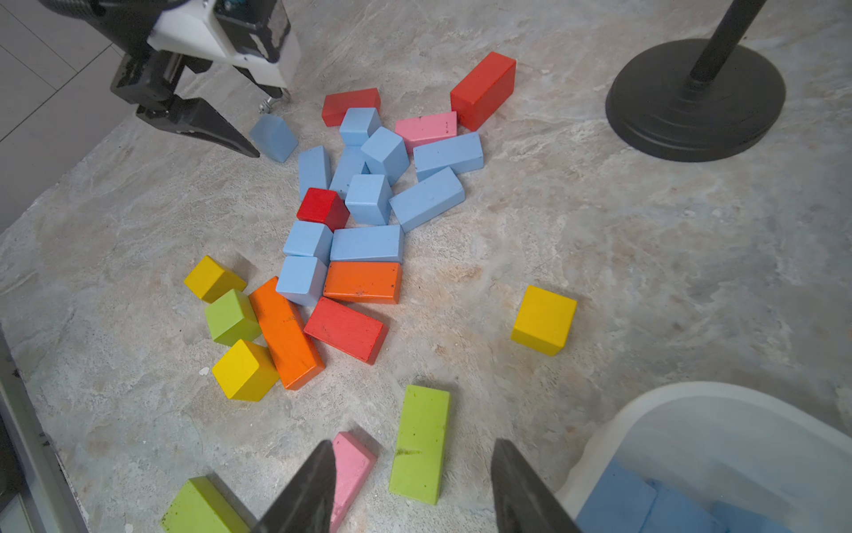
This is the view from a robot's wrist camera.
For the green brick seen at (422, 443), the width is 1.2 inches.
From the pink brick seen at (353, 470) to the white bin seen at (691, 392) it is 7.2 inches.
